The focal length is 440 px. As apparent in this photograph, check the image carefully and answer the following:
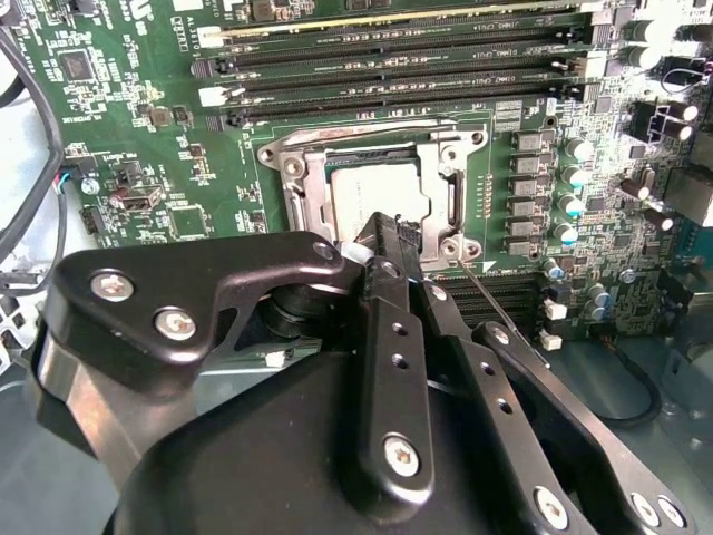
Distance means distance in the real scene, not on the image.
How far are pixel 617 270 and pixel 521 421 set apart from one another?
181 mm

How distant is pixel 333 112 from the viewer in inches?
7.45

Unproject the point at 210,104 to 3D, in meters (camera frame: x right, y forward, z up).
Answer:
(-0.057, 0.173, 0.064)

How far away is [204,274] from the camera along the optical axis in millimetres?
88

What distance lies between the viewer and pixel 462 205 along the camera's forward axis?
0.203m

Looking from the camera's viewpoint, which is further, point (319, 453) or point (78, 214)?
point (78, 214)

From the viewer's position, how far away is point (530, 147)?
0.191 metres

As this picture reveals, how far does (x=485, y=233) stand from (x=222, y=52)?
0.470ft

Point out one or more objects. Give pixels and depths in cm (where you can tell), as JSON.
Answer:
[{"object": "cpu", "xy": [373, 190], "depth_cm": 20.0}, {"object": "cover", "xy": [303, 200], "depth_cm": 20.4}, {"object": "thin wire lever", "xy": [506, 319]}]

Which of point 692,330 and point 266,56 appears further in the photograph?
point 692,330

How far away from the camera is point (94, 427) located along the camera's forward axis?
0.231ft

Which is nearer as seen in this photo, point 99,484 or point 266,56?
point 266,56

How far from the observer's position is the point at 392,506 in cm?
6.1

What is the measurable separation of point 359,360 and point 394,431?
0.067ft

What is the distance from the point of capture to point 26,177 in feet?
0.724

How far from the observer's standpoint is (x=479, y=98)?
187 mm

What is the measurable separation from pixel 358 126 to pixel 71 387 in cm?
15.3

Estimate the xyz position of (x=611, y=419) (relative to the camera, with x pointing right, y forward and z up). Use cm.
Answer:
(11.7, 20.0, -7.1)
